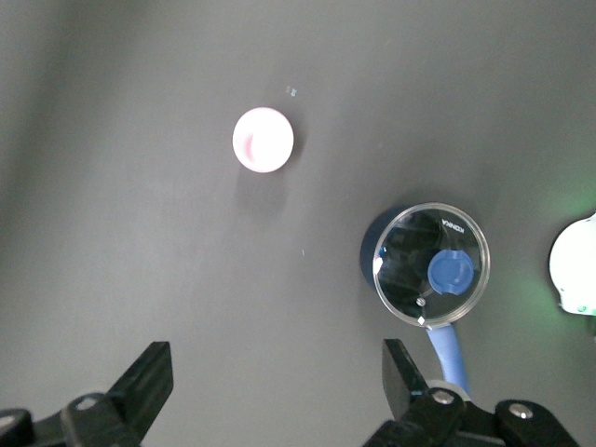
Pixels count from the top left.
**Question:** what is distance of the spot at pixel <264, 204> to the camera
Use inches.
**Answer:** 21.3 inches, roughly.

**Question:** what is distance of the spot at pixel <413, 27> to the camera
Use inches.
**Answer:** 21.4 inches, roughly.

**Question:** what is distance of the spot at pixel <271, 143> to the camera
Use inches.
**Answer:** 19.0 inches, roughly.

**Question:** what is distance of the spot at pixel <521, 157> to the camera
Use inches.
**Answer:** 23.0 inches, roughly.

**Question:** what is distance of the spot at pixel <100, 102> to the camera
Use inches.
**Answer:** 19.7 inches, roughly.

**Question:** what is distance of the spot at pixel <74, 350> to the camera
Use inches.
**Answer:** 20.7 inches, roughly.

